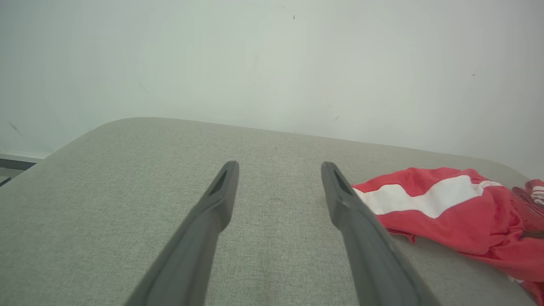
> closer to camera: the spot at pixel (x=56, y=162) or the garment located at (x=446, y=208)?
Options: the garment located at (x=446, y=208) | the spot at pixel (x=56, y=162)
the garment located at (x=446, y=208)
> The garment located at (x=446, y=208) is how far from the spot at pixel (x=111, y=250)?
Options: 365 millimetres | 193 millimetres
365 millimetres
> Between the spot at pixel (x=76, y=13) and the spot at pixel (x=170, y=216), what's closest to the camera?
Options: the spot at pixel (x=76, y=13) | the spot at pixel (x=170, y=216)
the spot at pixel (x=170, y=216)
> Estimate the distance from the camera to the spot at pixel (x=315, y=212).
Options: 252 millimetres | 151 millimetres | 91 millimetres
252 millimetres
